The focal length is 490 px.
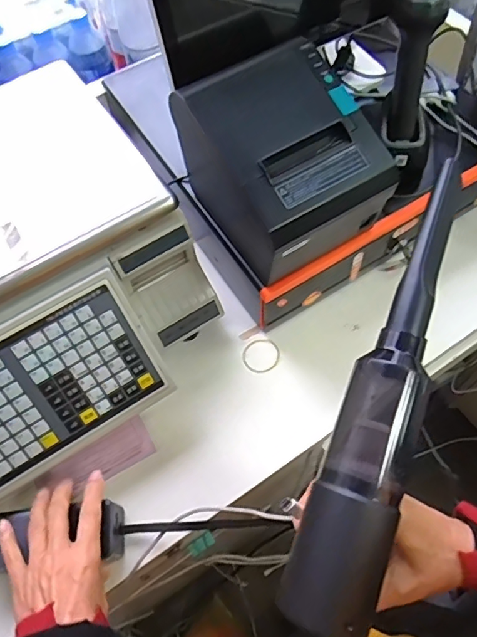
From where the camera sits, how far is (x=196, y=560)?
0.586 metres

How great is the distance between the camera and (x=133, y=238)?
474 mm

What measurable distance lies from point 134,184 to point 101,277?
9.8 centimetres

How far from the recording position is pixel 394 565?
34.5 centimetres

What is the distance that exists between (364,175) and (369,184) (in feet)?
0.033

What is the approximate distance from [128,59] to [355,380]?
2.661 ft

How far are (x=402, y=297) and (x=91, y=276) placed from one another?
279 millimetres

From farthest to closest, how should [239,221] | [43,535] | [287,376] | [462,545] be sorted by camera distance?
[287,376]
[239,221]
[43,535]
[462,545]

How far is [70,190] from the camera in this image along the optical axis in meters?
0.482

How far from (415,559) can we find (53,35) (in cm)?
82.5

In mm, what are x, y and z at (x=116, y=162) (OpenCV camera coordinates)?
(-124, -159, 498)

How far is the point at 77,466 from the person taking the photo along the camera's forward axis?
54.1 centimetres

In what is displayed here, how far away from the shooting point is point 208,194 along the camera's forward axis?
55.0 centimetres

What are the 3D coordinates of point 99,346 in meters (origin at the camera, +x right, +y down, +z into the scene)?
(-0.133, 0.027, 0.468)

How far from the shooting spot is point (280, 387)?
0.586m

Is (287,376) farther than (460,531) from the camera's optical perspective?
Yes

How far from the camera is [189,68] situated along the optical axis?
0.499 metres

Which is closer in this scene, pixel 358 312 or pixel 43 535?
pixel 43 535

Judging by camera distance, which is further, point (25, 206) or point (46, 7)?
point (46, 7)

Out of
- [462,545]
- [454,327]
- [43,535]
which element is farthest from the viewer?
[454,327]

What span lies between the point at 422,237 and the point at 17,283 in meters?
0.343

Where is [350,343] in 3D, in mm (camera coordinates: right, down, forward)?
(136, 30, 590)

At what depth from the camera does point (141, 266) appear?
0.485 m
